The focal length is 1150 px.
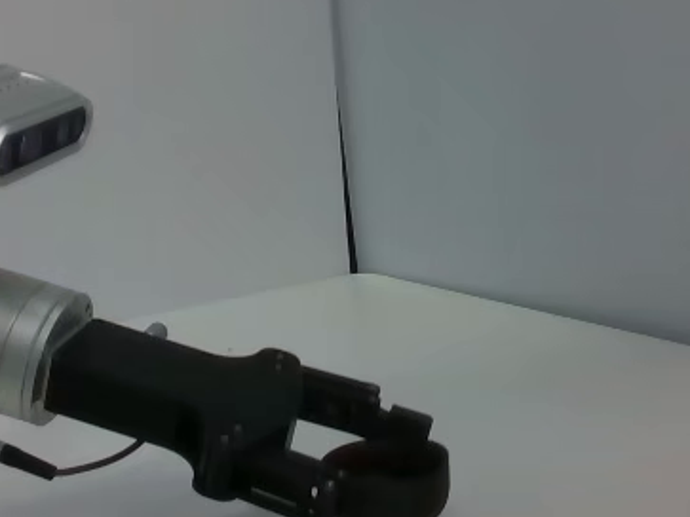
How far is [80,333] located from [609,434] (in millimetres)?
277

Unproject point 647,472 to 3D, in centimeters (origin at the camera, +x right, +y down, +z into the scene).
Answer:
(13.9, 9.8, 53.9)

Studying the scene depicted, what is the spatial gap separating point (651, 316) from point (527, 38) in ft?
0.683

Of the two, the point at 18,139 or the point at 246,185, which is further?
the point at 246,185

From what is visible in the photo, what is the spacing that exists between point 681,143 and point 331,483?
1.244 feet

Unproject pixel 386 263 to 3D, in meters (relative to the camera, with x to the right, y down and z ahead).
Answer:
(0.037, 0.004, 1.017)

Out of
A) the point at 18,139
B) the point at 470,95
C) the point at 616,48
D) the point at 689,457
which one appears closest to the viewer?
the point at 18,139

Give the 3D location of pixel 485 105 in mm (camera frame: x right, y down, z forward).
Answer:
(105, -114, 858)

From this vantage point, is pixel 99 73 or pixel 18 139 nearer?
pixel 18 139

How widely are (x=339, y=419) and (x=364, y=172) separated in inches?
21.26

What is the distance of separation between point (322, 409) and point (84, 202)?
1.540ft

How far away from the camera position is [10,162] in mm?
440

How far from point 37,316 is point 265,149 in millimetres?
536

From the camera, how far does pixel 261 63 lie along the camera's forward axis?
968 millimetres

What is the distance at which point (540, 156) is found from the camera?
0.822m

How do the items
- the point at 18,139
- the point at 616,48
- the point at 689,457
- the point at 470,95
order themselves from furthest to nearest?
the point at 470,95 → the point at 616,48 → the point at 689,457 → the point at 18,139

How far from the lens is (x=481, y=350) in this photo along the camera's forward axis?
2.509ft

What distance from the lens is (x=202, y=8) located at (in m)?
0.931

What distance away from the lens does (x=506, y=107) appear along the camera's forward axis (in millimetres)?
841

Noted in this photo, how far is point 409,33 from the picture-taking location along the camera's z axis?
36.03 inches

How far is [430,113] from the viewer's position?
3.004ft

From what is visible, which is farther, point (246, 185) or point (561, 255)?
point (246, 185)

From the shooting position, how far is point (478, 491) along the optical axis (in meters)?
0.530
